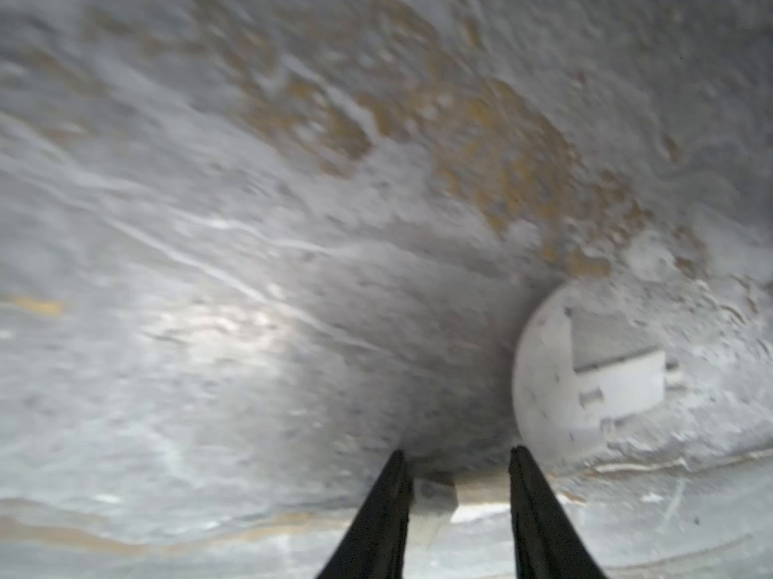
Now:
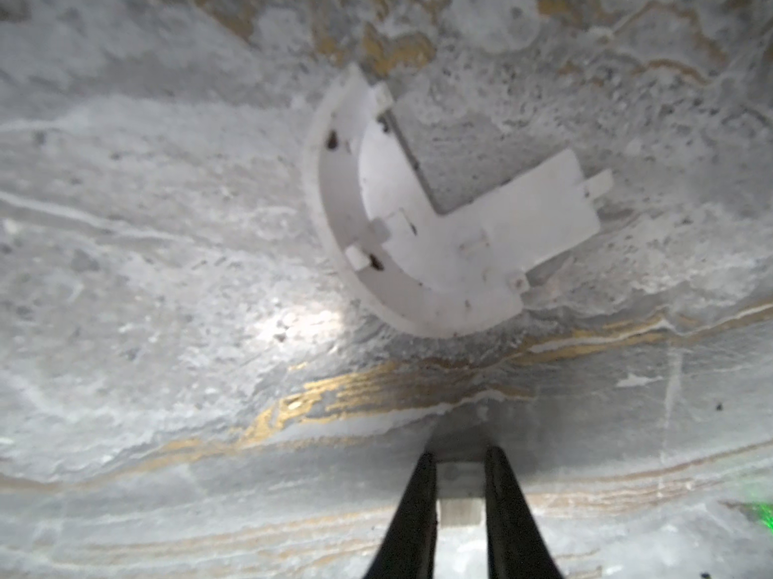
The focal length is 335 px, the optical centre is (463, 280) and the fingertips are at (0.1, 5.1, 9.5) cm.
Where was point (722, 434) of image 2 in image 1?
[692, 540]
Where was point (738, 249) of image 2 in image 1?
[734, 420]
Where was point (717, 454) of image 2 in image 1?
[685, 554]
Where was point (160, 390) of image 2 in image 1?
[300, 468]
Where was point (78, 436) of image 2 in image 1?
[193, 501]
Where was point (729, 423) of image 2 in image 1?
[699, 533]
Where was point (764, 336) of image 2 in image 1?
[732, 476]
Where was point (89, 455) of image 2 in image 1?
[195, 520]
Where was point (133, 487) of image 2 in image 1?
[223, 554]
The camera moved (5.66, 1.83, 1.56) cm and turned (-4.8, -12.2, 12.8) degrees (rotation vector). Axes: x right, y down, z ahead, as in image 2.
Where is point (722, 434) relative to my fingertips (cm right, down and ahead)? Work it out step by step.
Same point in image 1: (692, 540)
Lens distortion: small
Without the rotation = (692, 540) rotated by (4.8, 12.2, -12.8) degrees = (859, 474)
Disparity in x = 859 − 722 = 137 px
Pixels from centre = 859 − 463 = 396 px
Depth = (focal length × move right − pixels from centre × move ahead) ÷ disparity = (335 × 5.66 − 396 × 1.56) ÷ 137 = (1896.1 − 617.76) ÷ 137 = 1278.34 ÷ 137 = 9.3 cm
Right of the camera ≈ 7.2 cm
Down from the camera ≈ 4.0 cm
From the fingertips = (right, down, depth) − fingertips = (7.2, 4.0, 9.3) − (0.1, 5.1, 9.5) = (7.1, -1.1, -0.2) cm
Between the fingers? no
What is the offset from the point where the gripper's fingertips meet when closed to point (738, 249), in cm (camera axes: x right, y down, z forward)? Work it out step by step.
Same point in image 1: (734, 420)
Lens distortion: small
Without the rotation = (734, 420) rotated by (4.8, 12.2, -12.8) degrees = (898, 333)
Disparity in x = 898 − 738 = 160 px
Pixels from centre = 898 − 463 = 435 px
Depth = (focal length × move right − pixels from centre × move ahead) ÷ disparity = (335 × 5.66 − 435 × 1.56) ÷ 160 = (1896.1 − 678.6) ÷ 160 = 1217.5 ÷ 160 = 7.6 cm
Right of the camera = (x − centre x) × depth ÷ focal length = (738 − 463) × 7.6 ÷ 335 = 6.2 cm
Down from the camera = (y − centre y) × depth ÷ focal length = (249 − 280) × 7.6 ÷ 335 = -0.7 cm
From the fingertips = (right, down, depth) − fingertips = (6.2, -0.7, 7.6) − (0.1, 5.1, 9.5) = (6.1, -5.8, -1.9) cm
Between the fingers? no
